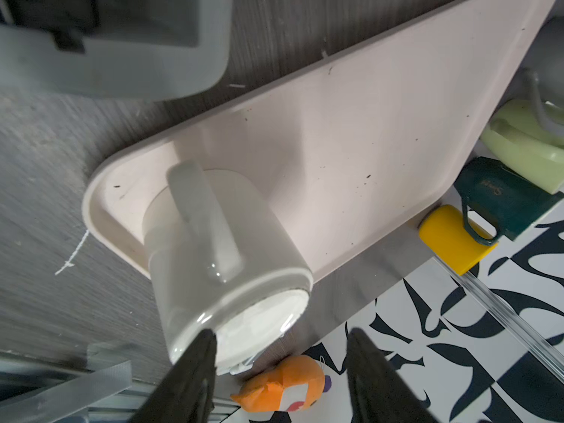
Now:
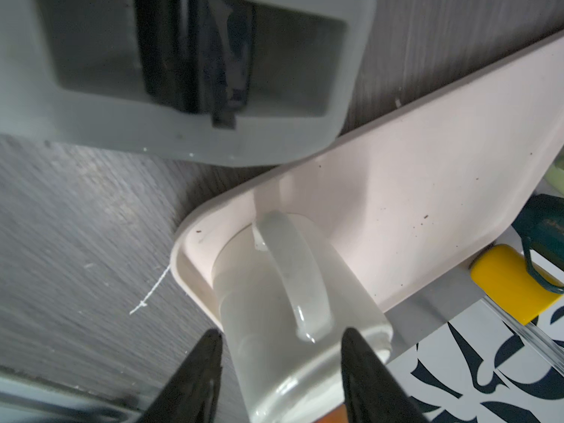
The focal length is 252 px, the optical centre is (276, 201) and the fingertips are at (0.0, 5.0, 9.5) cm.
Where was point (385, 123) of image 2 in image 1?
[307, 73]
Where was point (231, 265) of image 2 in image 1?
[159, 222]
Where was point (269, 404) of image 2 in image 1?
[182, 341]
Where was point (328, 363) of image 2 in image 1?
[241, 299]
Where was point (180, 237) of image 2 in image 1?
[88, 190]
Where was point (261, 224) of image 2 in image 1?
[169, 175]
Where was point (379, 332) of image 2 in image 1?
[294, 274]
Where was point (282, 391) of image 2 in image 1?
[196, 325]
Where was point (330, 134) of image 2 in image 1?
[215, 71]
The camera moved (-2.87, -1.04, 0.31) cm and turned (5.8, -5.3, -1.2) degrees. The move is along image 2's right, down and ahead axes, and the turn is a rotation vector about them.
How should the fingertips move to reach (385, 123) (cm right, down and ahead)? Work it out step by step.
In image 1: (307, 73)
Lens distortion: small
With the camera's turn undone = (307, 73) rotated by (-5.8, 5.3, 1.2) degrees = (331, 103)
Parallax in x = 331 - 385 = -54 px
Pixels from centre = 331 - 276 = 55 px
Depth = (focal length * move right - pixels from centre * move ahead) / parallax = (252 * (-2.87) - 55 * 0.31) / (-54) = (-723.24 - 17.05) / (-54) = -740.29 / (-54) = 13.7 cm
Right of the camera ~ 5.9 cm
Down from the camera ~ -4.0 cm
Offset = (right, down, depth) - fingertips = (5.9, -4.0, 13.7) - (0.0, 5.0, 9.5) = (5.9, -9.0, 4.2) cm
Would the fingertips close on that exact spot? no
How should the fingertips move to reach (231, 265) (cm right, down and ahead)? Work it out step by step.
In image 1: (159, 222)
Lens distortion: small
With the camera's turn undone = (159, 222) rotated by (-5.8, 5.3, 1.2) degrees = (184, 245)
Parallax in x = 184 - 231 = -47 px
Pixels from centre = 184 - 276 = -92 px
Depth = (focal length * move right - pixels from centre * move ahead) / parallax = (252 * (-2.87) - (-92) * 0.31) / (-47) = (-723.24 - (-28.52)) / (-47) = -694.72 / (-47) = 14.8 cm
Right of the camera ~ -2.7 cm
Down from the camera ~ 3.5 cm
Offset = (right, down, depth) - fingertips = (-2.7, 3.5, 14.8) - (0.0, 5.0, 9.5) = (-2.7, -1.5, 5.3) cm
Would the fingertips close on that exact spot? no
